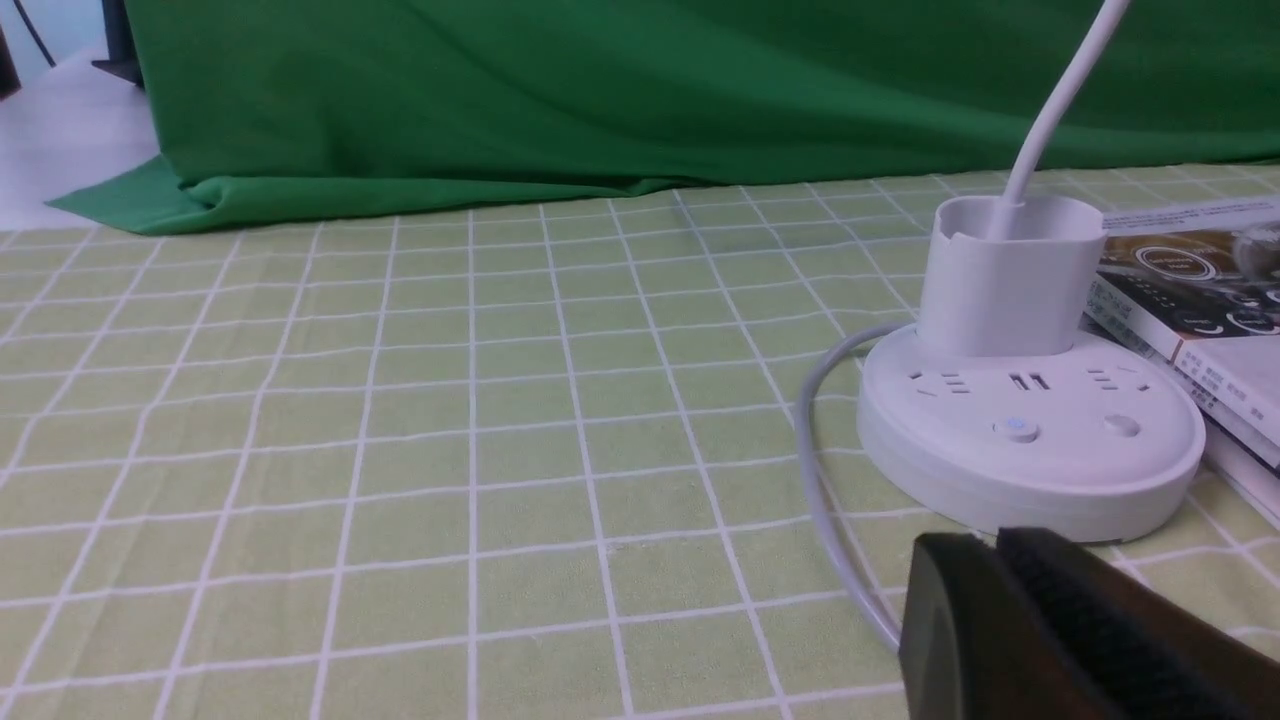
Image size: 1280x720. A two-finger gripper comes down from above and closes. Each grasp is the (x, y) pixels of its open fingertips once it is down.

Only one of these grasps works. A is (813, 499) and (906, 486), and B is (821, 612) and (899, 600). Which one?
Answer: B

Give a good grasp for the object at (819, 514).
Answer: [[783, 529], [854, 525]]

